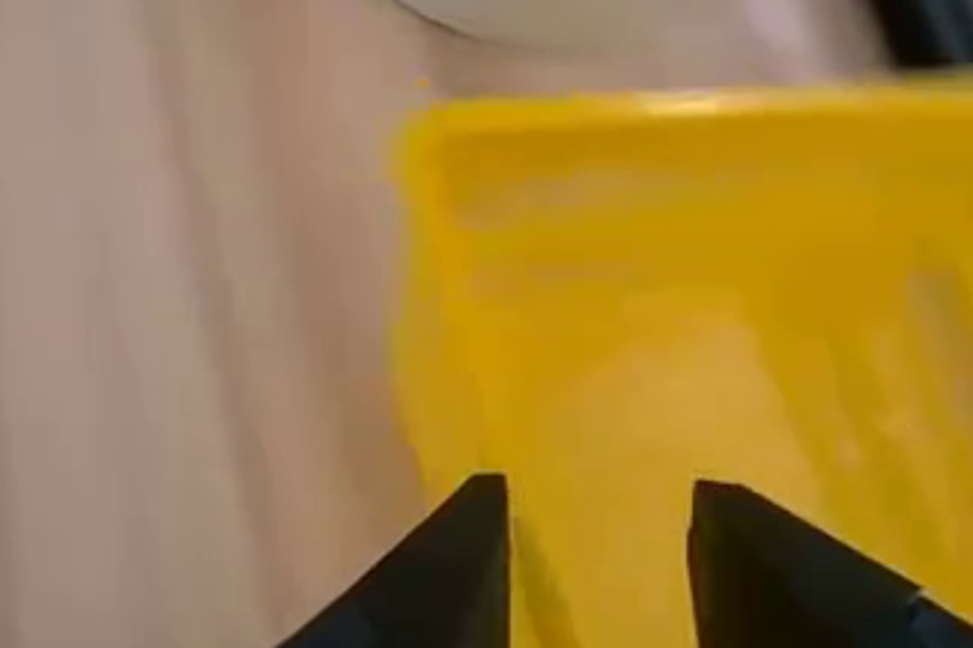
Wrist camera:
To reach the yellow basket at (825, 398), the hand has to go right.
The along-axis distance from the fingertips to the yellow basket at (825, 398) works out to 10 cm.
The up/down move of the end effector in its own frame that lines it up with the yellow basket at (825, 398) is 3 cm down.
